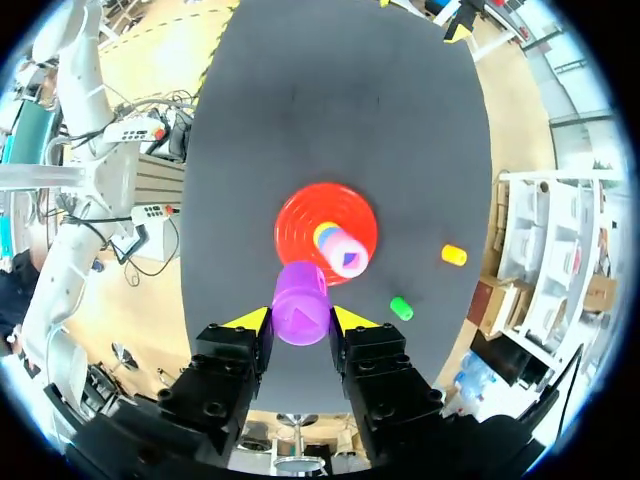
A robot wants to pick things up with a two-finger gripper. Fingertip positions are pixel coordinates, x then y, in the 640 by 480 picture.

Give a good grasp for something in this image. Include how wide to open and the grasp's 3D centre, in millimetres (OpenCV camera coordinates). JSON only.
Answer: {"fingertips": [[448, 266], [456, 242]], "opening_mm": 51, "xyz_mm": [292, 43, 356]}

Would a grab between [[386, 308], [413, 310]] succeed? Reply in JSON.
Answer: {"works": true}

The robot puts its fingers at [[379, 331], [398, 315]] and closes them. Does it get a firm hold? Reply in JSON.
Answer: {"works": false, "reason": "finger_hits_object"}

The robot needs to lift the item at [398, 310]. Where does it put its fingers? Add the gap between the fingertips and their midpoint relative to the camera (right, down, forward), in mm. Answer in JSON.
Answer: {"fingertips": [[391, 315], [410, 298]], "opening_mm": 49, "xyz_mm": [178, 142, 363]}

